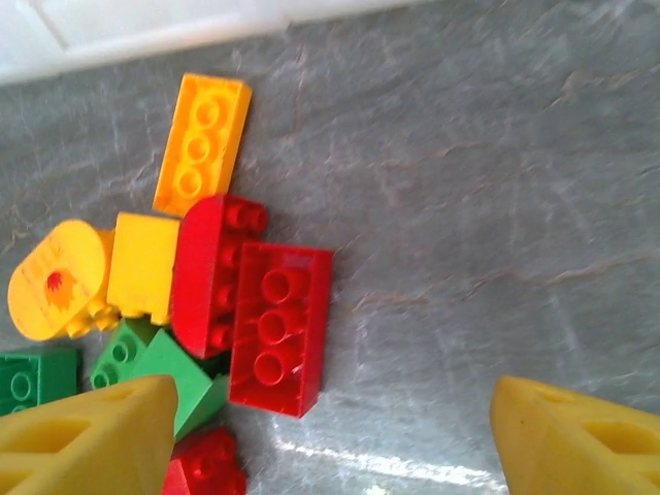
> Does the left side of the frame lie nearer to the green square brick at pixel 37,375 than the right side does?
yes
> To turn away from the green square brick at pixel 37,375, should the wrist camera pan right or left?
right
